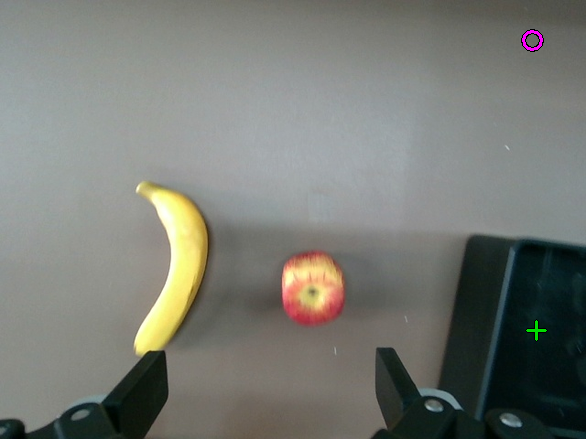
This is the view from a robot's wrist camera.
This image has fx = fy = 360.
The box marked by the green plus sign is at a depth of 40.3 cm.
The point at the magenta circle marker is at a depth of 37.5 cm.
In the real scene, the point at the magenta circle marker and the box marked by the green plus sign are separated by 32.0 cm, point to point.
